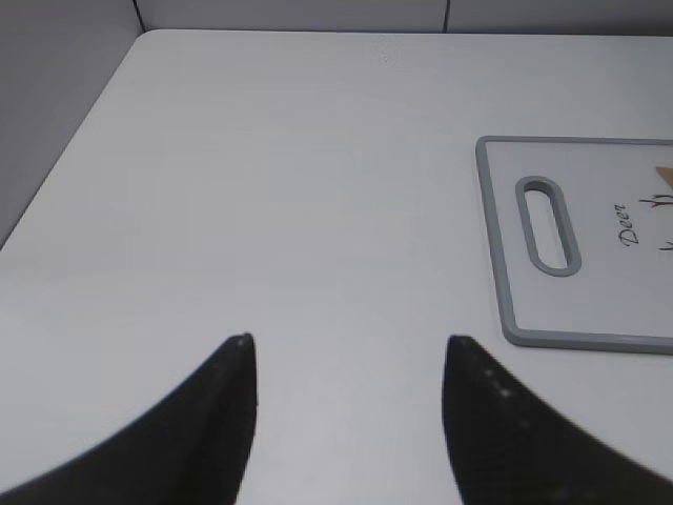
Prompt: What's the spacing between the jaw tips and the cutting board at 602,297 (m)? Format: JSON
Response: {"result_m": 0.32}

